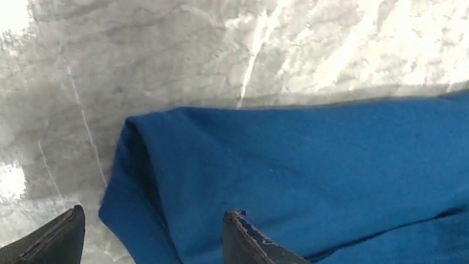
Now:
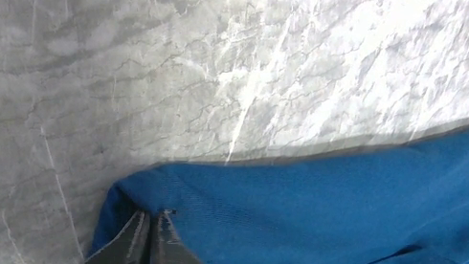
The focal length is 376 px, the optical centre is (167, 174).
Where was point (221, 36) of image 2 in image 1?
out of view
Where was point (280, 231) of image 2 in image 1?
[296, 175]
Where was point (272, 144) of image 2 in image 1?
[285, 90]
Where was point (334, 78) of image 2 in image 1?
[348, 24]
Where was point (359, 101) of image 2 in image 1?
[380, 48]
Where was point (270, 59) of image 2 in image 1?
[276, 5]
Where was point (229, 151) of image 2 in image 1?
[240, 95]
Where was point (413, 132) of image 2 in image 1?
[450, 83]
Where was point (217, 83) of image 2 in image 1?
[224, 29]
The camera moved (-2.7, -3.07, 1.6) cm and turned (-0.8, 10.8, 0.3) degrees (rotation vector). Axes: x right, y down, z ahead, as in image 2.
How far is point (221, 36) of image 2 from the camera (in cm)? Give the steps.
Match in image 1: out of view, so can't triangulate
Depth: about 14.7 cm
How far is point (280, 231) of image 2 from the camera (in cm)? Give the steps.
Match in image 1: (296, 175)
Lens distortion: small
Corrected for the turn = (296, 175) rotated by (0.8, -10.8, -0.3) degrees = (221, 169)
Shift in y = 169 - 231 = -62 px
Pixels from centre = 169 - 174 = -5 px
Depth = (focal length * move down - pixels from centre * move ahead) / shift = (376 * (-3.07) - (-5) * 1.6) / (-62) = (-1154.32 - (-8)) / (-62) = -1146.32 / (-62) = 18.5 cm
